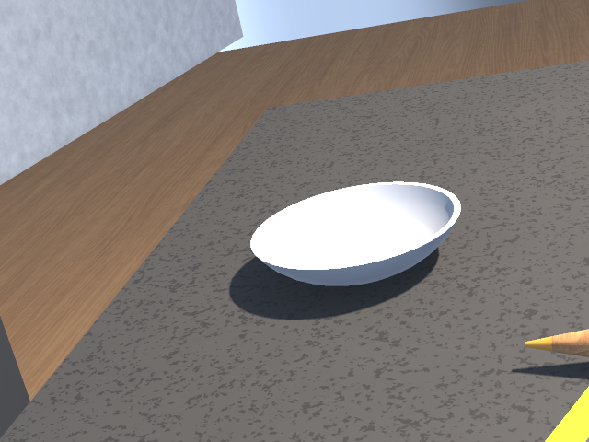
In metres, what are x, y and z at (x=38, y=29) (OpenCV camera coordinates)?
(-1.020, -0.764, 3.887)

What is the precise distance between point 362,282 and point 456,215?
51mm

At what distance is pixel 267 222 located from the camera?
45.4 cm

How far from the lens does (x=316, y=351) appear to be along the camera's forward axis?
0.37m

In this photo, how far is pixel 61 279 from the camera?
262.2 centimetres

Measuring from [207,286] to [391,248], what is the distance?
0.09 metres

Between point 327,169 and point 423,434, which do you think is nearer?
point 423,434

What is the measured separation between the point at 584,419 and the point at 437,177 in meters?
0.29

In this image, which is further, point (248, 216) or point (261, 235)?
point (248, 216)

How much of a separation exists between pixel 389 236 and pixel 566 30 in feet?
12.60

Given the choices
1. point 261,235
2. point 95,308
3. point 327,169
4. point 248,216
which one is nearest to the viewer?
point 261,235

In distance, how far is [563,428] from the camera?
0.785ft

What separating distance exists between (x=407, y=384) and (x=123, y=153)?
3.45m

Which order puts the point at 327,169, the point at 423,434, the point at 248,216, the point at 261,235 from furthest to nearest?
the point at 327,169, the point at 248,216, the point at 261,235, the point at 423,434

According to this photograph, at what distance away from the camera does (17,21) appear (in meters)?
3.77

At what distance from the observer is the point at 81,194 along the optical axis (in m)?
3.31

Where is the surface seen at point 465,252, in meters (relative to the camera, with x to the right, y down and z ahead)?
(0.074, 0.014, 0.425)

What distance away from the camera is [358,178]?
1.789ft

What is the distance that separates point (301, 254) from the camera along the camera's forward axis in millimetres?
449

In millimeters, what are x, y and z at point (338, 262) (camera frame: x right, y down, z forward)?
(19, 19, 434)

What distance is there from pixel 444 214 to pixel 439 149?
0.444ft

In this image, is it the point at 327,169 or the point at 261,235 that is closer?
the point at 261,235

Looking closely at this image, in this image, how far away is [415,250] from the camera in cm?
39.3
